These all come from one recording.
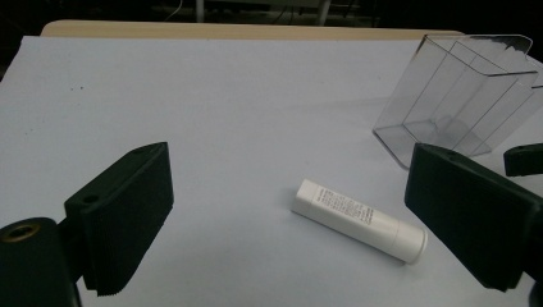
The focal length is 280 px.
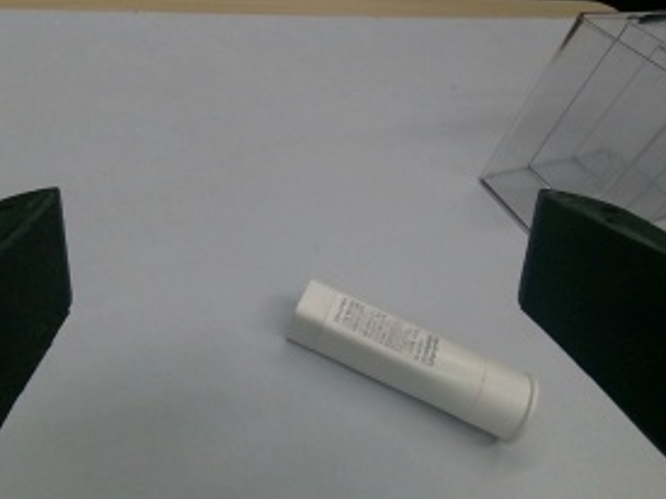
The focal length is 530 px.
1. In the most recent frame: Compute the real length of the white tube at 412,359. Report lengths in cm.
9
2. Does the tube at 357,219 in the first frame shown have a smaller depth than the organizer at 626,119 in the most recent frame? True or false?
True.
